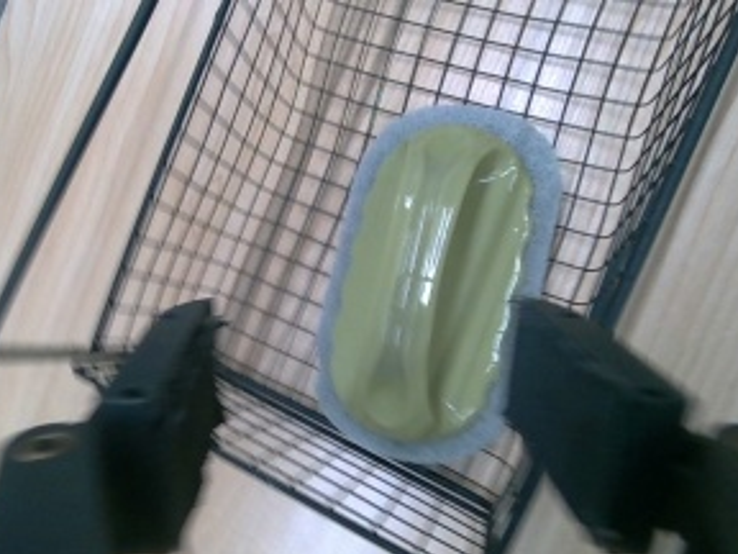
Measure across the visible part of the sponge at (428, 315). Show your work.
True size ≈ 13.2 cm
Endpoints: (397, 458), (474, 108)
Apparent size = √((474 - 397)² + (458 - 108)²) = 358 px
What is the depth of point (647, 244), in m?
0.13
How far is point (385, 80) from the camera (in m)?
0.24
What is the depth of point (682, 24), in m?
0.20
